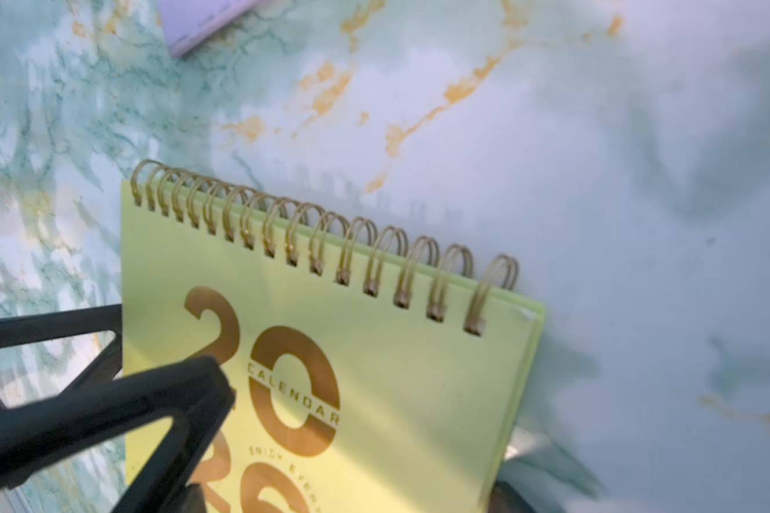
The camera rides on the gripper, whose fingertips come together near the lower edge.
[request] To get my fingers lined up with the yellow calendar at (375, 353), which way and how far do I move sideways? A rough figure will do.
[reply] 10 millimeters right
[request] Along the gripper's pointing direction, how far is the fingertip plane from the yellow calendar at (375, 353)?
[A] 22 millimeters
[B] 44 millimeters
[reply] [A] 22 millimeters
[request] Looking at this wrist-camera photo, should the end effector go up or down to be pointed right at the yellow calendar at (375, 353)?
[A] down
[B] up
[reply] [B] up
